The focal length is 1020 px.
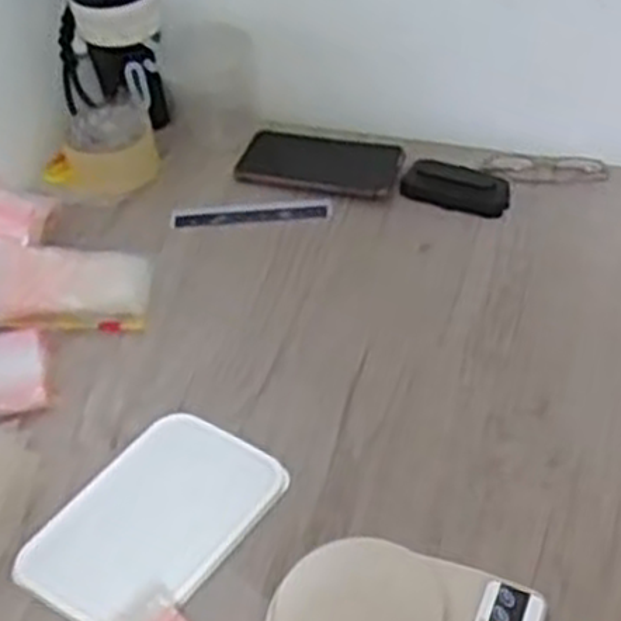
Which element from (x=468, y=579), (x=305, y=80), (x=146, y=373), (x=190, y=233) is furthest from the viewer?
(x=305, y=80)

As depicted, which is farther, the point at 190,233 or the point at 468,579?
the point at 190,233

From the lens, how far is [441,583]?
0.699 meters

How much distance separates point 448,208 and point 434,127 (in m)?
0.184

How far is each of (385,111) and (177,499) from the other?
0.543 metres

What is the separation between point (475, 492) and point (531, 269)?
246 millimetres

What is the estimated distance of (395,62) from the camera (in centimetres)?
108.5

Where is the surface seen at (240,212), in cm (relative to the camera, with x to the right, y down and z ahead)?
(-6.4, -9.2, 103.2)

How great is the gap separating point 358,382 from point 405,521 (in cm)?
13.9

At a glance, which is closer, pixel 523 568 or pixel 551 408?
pixel 523 568

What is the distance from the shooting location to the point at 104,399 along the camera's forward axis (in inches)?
34.80

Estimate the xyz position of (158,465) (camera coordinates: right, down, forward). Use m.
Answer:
(-0.116, 0.121, 0.811)

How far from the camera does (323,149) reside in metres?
1.079

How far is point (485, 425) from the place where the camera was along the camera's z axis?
0.813m

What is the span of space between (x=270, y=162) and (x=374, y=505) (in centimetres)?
42.9

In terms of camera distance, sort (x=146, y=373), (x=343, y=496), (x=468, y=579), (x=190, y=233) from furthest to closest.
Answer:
1. (x=190, y=233)
2. (x=146, y=373)
3. (x=343, y=496)
4. (x=468, y=579)

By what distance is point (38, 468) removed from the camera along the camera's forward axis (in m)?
0.813

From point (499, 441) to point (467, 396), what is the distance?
4.9 centimetres

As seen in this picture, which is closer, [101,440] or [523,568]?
[523,568]

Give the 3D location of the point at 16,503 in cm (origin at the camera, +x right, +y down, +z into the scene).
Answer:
(-21.4, 14.4, 78.6)

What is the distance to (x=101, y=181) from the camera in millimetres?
1064

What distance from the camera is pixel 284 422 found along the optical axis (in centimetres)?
84.2

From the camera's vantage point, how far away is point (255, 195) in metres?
1.047
